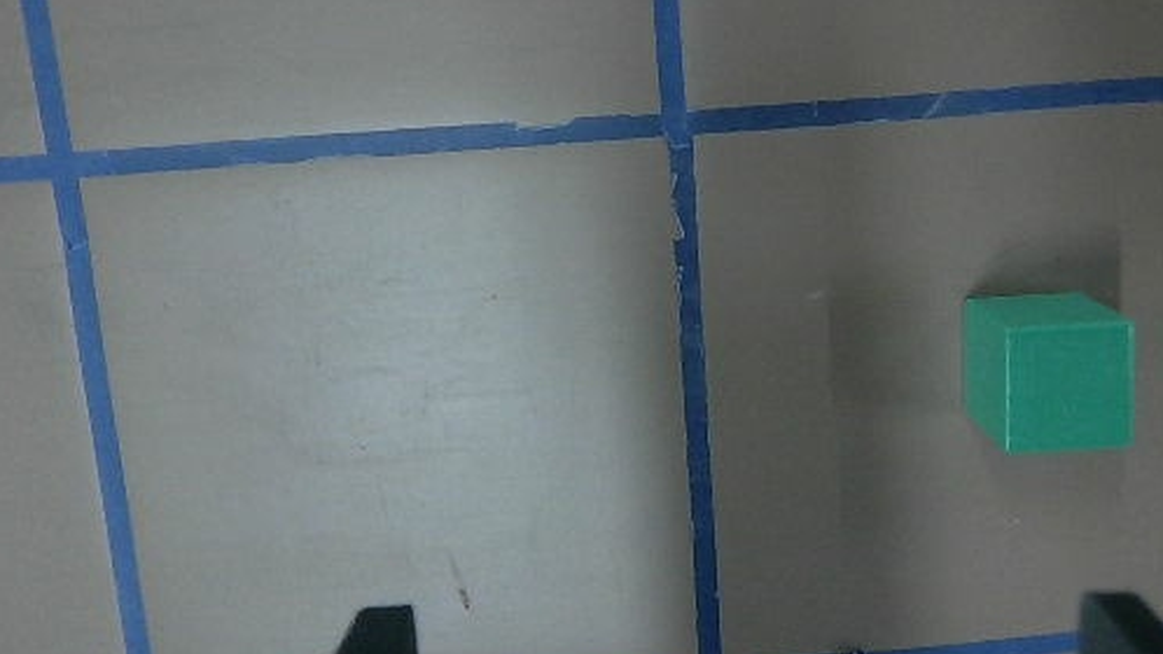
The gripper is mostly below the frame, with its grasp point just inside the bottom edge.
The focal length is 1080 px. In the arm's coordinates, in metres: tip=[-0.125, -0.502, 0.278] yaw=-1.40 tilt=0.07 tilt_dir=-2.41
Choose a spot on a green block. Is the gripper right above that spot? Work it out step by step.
Green block: pixel (1052, 358)
Where the gripper would land: (660, 263)
Offset right in the image ~ 0.144 m
Offset up in the image ~ -0.030 m
Image right, in the arm's axes = (cos(yaw), sin(yaw)) = (cos(-1.40), sin(-1.40)) = (0.170, -0.985)
Image up, in the arm's axes = (-sin(yaw), cos(yaw)) = (0.985, 0.170)
Move = offset right * image right + offset up * image up = 0.144 * (0.170, -0.985) + (-0.030) * (0.985, 0.170) = (-0.005, -0.147) m
New position = tip + move = (-0.125, -0.502) + (-0.005, -0.147) = (-0.130, -0.649) m
Distance to move = sqrt((-0.005)**2 + (-0.147)**2) = 0.147 m
Lined up (within 0.02 m)? 0.147 >= 0.02, so no
